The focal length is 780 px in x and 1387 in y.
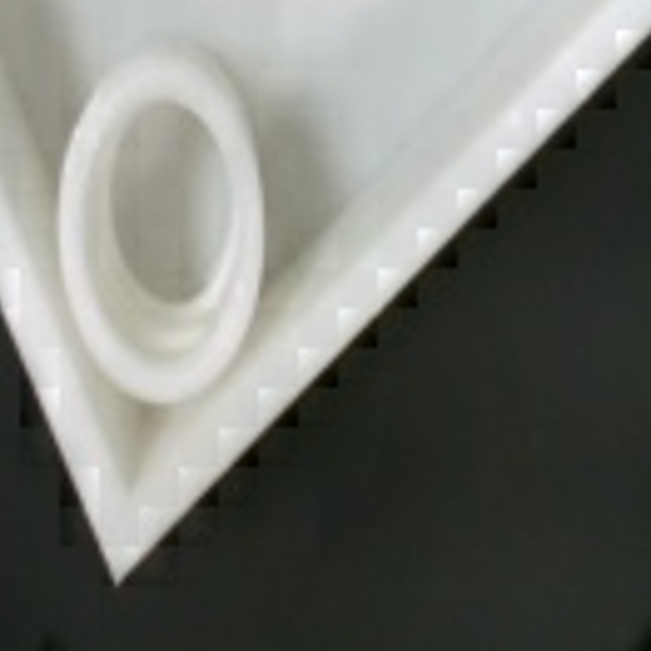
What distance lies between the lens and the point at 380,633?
0.175 metres

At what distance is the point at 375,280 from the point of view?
134 millimetres

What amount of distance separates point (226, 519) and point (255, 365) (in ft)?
0.124

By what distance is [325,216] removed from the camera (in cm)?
15.9

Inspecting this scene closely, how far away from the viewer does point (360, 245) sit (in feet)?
0.461

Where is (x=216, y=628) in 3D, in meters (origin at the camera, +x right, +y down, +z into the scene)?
(-0.023, 0.037, 0.170)

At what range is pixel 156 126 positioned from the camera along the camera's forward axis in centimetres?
15.0

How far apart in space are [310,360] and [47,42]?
2.41 inches

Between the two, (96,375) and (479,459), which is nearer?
(96,375)

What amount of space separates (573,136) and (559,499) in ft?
0.151

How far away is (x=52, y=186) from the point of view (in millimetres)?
151

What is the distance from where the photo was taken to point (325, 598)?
172mm

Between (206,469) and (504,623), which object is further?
(504,623)

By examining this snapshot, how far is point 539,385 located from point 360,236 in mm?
51

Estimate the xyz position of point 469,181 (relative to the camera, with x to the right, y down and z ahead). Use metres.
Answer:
(0.025, -0.014, 0.135)

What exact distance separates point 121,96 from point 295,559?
2.79 inches

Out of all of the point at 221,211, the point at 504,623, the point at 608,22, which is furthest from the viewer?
the point at 504,623

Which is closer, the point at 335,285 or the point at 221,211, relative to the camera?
the point at 335,285

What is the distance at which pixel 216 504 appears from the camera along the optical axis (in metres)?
0.166

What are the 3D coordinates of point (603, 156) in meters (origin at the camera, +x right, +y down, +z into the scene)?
(0.059, -0.020, 0.164)

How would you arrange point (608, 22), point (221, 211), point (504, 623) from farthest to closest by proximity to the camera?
point (504, 623) → point (221, 211) → point (608, 22)

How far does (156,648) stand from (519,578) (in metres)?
0.080

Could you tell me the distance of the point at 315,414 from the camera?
0.165m
